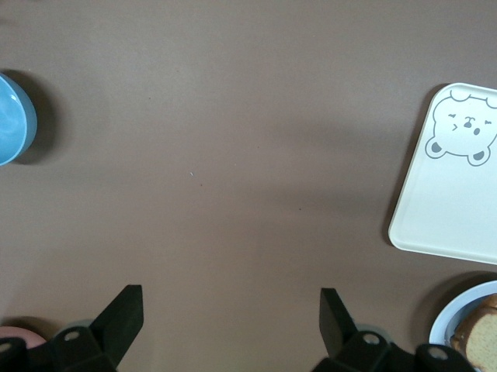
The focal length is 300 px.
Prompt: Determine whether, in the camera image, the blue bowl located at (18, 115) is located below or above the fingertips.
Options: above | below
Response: above

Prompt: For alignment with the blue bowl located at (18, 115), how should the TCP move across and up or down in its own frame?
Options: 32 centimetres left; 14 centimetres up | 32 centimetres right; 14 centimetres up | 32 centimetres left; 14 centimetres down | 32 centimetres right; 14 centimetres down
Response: 32 centimetres left; 14 centimetres up

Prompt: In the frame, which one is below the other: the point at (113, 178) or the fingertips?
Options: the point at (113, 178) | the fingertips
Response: the fingertips

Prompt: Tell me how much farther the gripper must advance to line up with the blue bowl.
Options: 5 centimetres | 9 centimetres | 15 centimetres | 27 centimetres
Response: 27 centimetres

